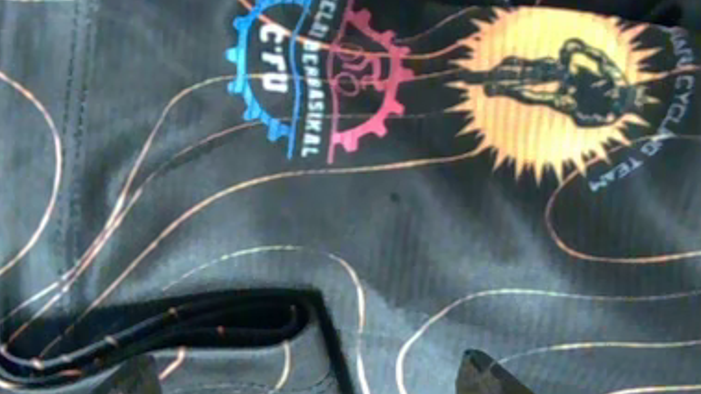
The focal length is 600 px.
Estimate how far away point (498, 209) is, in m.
0.12
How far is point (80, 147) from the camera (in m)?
0.13
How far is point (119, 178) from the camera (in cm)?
13.5
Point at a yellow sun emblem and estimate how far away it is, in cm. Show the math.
Position in the image: (555, 74)
Opposite edges: (458, 80), (639, 110)
Apparent size = √((639 - 458)² + (110 - 80)²) = 183 px
Physical size ≈ 3.5 cm
Distance from the camera = focal length · physical size / apparent size = 600 · 3.5 / 183 = 11.5 cm
